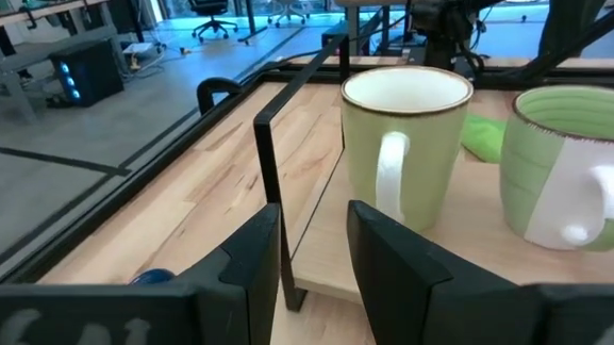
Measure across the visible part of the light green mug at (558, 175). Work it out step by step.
Physical size: about 12.2 cm
Opposite edges: (558, 86), (558, 248)
Size in the image = 248 - 86 = 162 px
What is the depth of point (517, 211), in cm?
26.2
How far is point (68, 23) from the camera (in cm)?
370.0
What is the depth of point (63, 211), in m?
1.883
